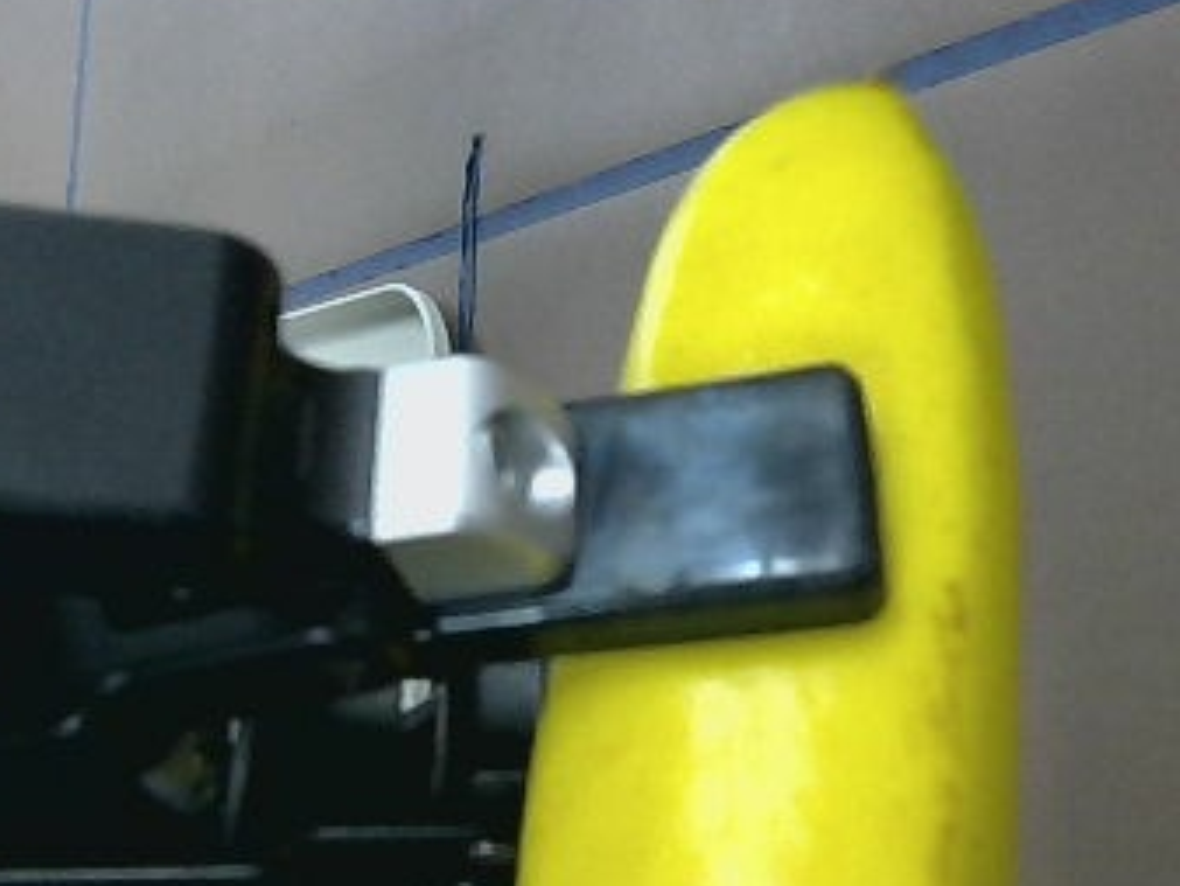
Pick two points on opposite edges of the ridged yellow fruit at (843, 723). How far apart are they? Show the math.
Physical span: about 3.7 cm
Opposite edges: (548, 708), (1013, 732)
Span in pixels = sqrt((1013 - 548)^2 + (732 - 708)^2) = 466 px
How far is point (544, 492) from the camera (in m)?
0.125
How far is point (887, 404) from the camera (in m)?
0.127
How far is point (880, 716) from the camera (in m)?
0.118
